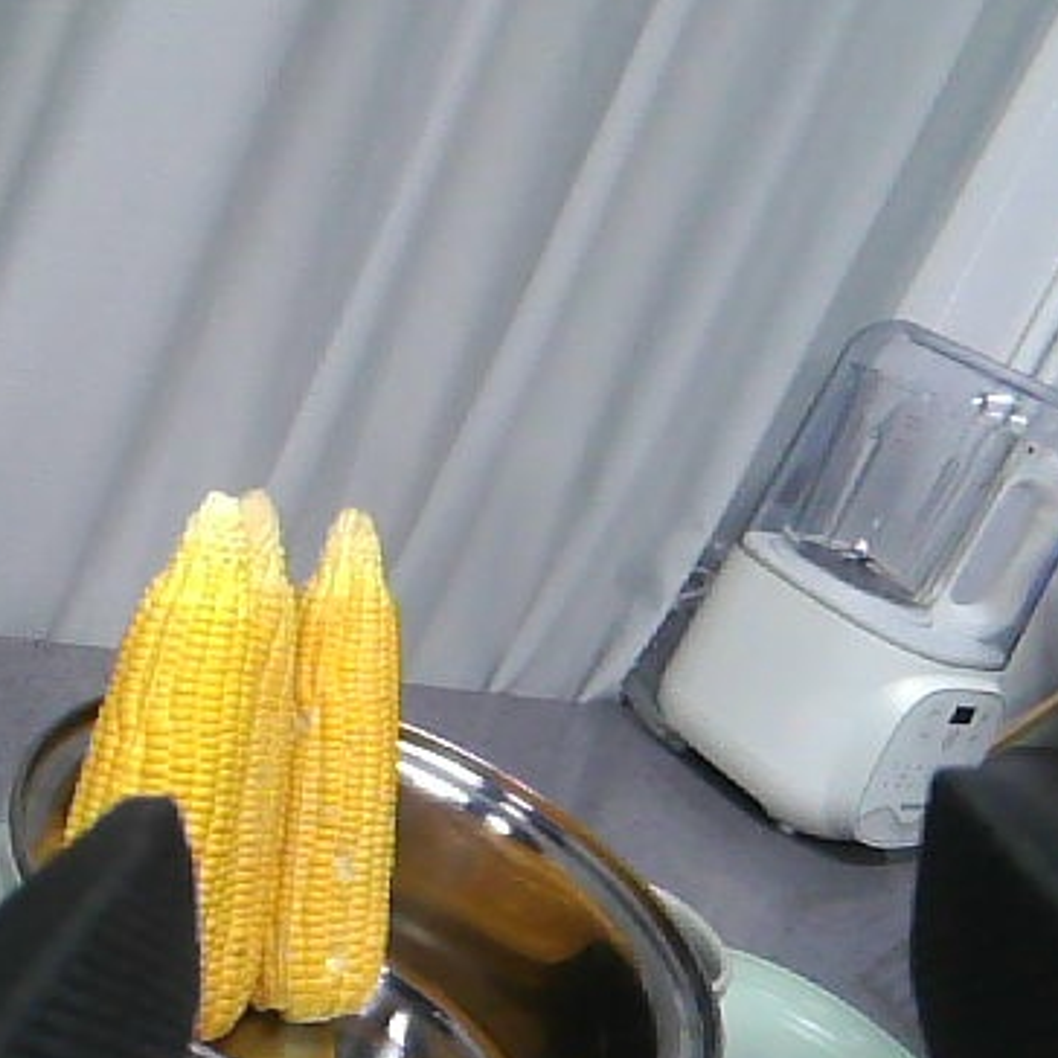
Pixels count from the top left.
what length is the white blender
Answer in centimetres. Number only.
36.2

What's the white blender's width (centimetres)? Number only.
21.7

